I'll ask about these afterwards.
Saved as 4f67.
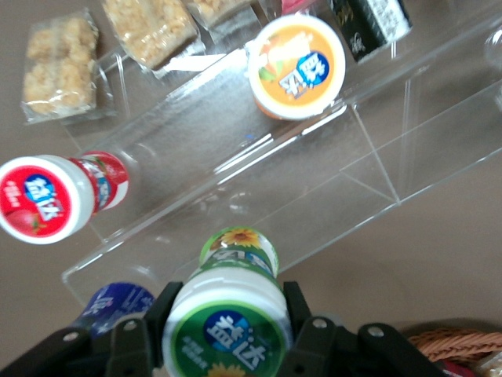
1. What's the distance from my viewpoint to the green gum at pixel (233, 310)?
4.6 inches
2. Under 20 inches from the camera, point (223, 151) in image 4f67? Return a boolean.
true
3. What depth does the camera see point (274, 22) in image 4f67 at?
6.4 inches
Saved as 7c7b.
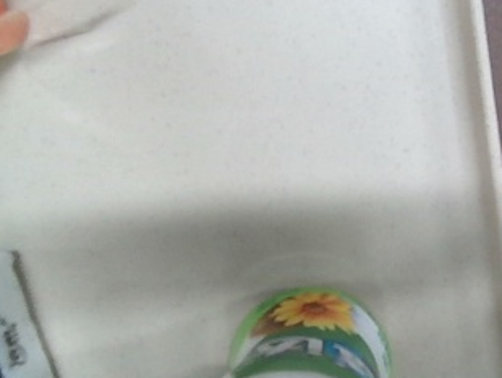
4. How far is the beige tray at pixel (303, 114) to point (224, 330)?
2.9 inches
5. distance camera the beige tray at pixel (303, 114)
7.5 inches
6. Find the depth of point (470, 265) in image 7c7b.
7.4 inches
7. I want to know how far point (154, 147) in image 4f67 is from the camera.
13.5 inches
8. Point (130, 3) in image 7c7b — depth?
7.7 inches
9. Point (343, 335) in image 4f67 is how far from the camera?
4.1 inches
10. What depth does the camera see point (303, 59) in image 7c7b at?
7.5 inches
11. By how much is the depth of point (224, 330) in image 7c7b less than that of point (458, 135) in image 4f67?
5.1 inches
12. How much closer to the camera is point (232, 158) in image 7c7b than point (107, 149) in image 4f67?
5.8 inches
